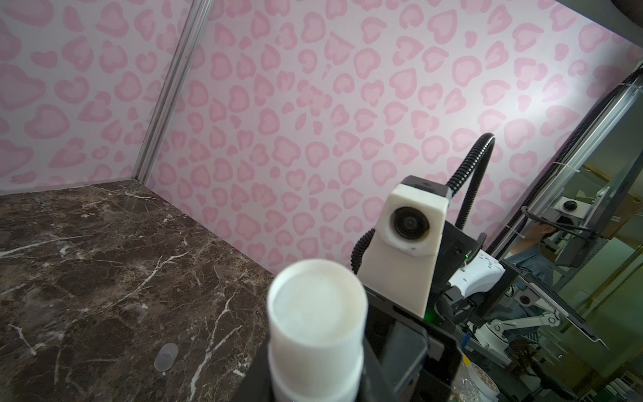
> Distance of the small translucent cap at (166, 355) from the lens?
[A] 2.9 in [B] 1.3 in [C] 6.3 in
[A]
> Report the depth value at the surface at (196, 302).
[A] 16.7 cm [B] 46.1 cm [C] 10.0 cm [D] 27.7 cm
[B]
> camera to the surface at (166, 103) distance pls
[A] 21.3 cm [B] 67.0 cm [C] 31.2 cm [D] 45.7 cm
[B]
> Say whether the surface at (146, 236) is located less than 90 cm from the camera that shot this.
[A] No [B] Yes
[B]
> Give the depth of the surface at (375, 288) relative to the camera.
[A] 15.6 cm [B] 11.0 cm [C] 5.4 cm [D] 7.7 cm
[A]
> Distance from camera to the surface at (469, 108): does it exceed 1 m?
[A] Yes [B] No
[B]
